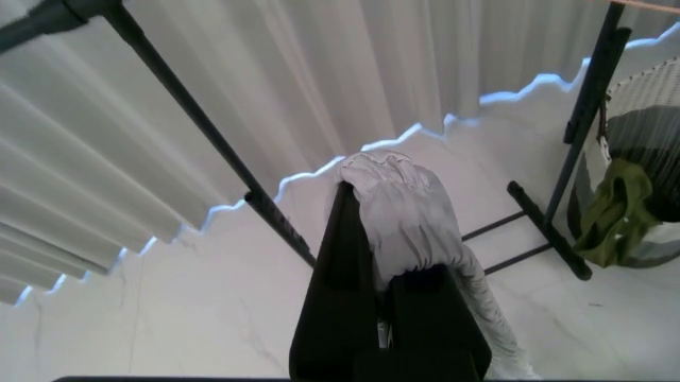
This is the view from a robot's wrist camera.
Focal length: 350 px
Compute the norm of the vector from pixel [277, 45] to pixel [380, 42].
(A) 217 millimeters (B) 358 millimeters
B
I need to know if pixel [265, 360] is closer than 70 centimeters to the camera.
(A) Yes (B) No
B
